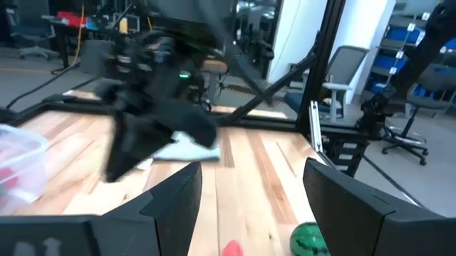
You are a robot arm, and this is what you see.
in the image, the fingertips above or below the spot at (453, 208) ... above
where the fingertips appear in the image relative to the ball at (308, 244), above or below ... above
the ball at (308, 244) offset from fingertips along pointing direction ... 0.115m
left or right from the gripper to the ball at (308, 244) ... right
